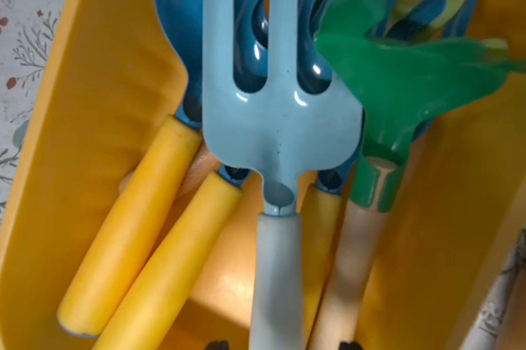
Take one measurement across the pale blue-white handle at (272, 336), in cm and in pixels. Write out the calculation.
Real size ≈ 2.2 cm
Edges: (250, 336), (304, 338)
Size in pixels = √((304 - 250)² + (338 - 336)²) = 54 px
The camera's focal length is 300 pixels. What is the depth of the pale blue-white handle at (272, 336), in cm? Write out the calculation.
Depth = focal length × real size / size in pixels = 300 × 2.2 / 54 = 12.2 cm
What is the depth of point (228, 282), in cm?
17.2
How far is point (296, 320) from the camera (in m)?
0.121
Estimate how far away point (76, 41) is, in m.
0.113
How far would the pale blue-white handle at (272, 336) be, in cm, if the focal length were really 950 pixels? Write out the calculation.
Depth = focal length × real size / size in pixels = 950 × 2.2 / 54 = 38.7 cm
